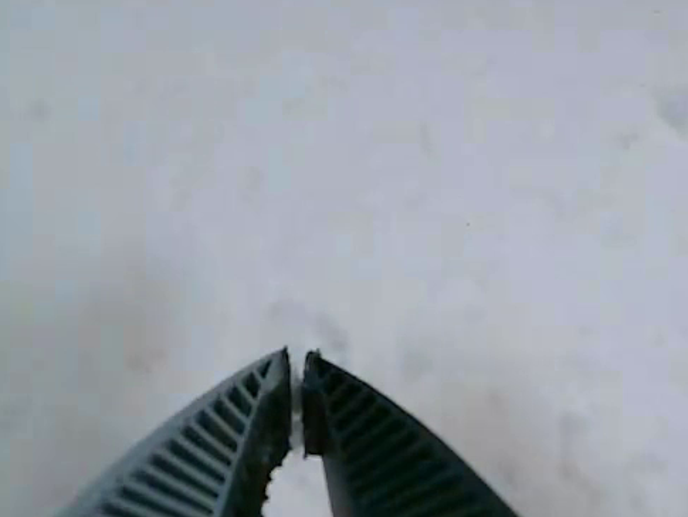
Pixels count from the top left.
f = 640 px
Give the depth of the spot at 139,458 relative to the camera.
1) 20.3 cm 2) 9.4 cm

2

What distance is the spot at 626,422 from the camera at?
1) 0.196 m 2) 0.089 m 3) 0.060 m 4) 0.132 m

1

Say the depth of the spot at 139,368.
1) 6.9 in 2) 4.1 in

1

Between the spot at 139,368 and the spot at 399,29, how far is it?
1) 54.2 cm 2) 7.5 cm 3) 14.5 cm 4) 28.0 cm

3

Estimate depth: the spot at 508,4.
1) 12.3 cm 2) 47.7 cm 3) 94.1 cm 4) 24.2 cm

4

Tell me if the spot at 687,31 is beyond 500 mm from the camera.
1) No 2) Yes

1

